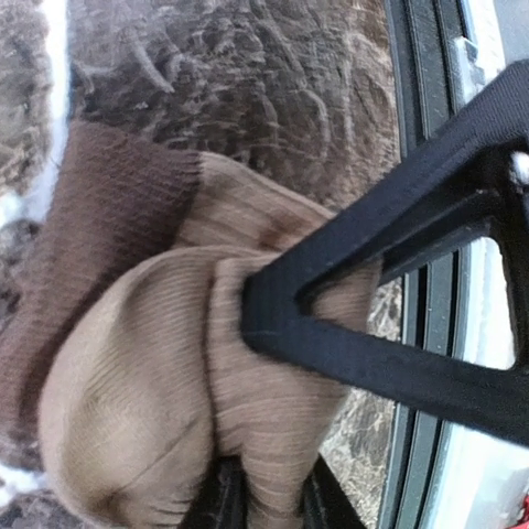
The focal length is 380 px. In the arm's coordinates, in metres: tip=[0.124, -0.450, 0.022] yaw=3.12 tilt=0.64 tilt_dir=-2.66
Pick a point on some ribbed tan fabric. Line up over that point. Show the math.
Ribbed tan fabric: pixel (157, 390)
Where the gripper would land: (268, 463)
Error right in the image ≈ -0.026 m
Error up in the image ≈ 0.027 m
Image right, in the arm's axes = (cos(yaw), sin(yaw)) = (cos(3.12), sin(3.12)) = (-1.000, 0.022)
Image up, in the arm's axes = (-sin(yaw), cos(yaw)) = (-0.022, -1.000)
Move = error right × image right + error up × image up = -0.026 × (-1.000, 0.022) + 0.027 × (-0.022, -1.000) = (0.025, -0.028) m
Target = tip + move = (0.124, -0.450) + (0.025, -0.028) = (0.149, -0.478) m
Length of the move = √(0.025² + (-0.028)²) = 0.038 m
Lined up to begin with (within 0.02 m)? 0.038 ≥ 0.02, so no
